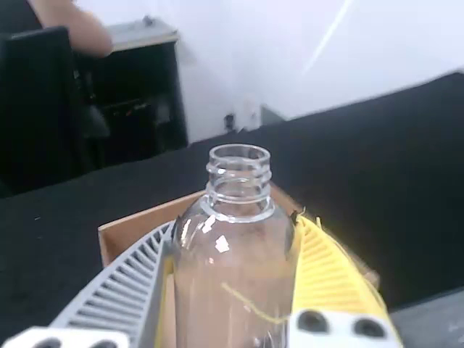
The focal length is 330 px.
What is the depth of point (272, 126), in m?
0.58
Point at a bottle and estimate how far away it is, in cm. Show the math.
Position in the image: (235, 259)
Edge pixels: (173, 246), (291, 246)
Size in pixels = 291 − 173 = 118 px
Real size ≈ 4.0 cm
Depth = focal length × real size / size in pixels = 330 × 4.0 / 118 = 11.2 cm
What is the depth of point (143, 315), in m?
0.08
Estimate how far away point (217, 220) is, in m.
0.11
